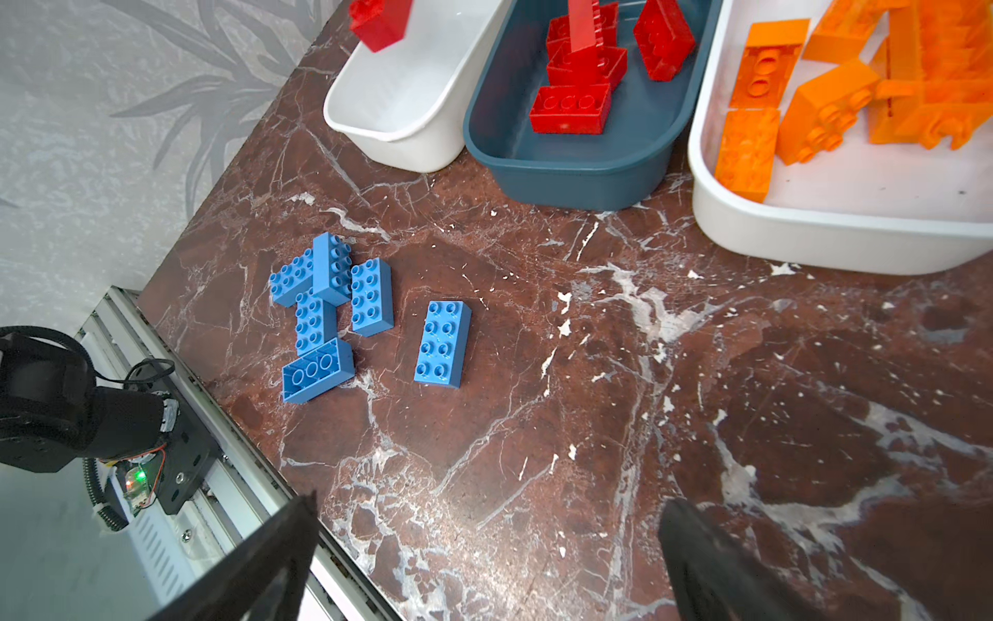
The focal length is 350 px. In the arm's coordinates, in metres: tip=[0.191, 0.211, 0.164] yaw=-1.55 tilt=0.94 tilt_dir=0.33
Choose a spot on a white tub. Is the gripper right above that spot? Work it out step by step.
White tub: at (884, 201)
Spot straight below the gripper: (571, 490)
Gap right in the picture ≈ 0.207 m
Gap up in the picture ≈ 0.152 m
Picture right, in the arm's axes = (cos(yaw), sin(yaw)) = (cos(-1.55), sin(-1.55)) = (0.021, -1.000)
Picture up, in the arm's axes = (-sin(yaw), cos(yaw)) = (1.000, 0.021)
Move = gap right * picture right + gap up * picture up = 0.207 * (0.021, -1.000) + 0.152 * (1.000, 0.021) = (0.156, -0.204) m
New position = tip + move = (0.191, 0.211) + (0.156, -0.204) = (0.347, 0.007) m
Length of the move = sqrt(0.156^2 + (-0.204)^2) = 0.257 m
Lined up (within 0.02 m)? 0.257 >= 0.02, so no
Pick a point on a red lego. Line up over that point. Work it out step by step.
Red lego: at (663, 35)
Spot straight below the gripper: (571, 490)
Gap right in the picture ≈ 0.114 m
Gap up in the picture ≈ 0.314 m
Picture right, in the arm's axes = (cos(yaw), sin(yaw)) = (cos(-1.55), sin(-1.55)) = (0.021, -1.000)
Picture up, in the arm's axes = (-sin(yaw), cos(yaw)) = (1.000, 0.021)
Move = gap right * picture right + gap up * picture up = 0.114 * (0.021, -1.000) + 0.314 * (1.000, 0.021) = (0.316, -0.107) m
New position = tip + move = (0.191, 0.211) + (0.316, -0.107) = (0.507, 0.104) m
Length of the move = sqrt(0.316^2 + (-0.107)^2) = 0.334 m
Lined up already (within 0.02 m)? 0.334 >= 0.02, so no
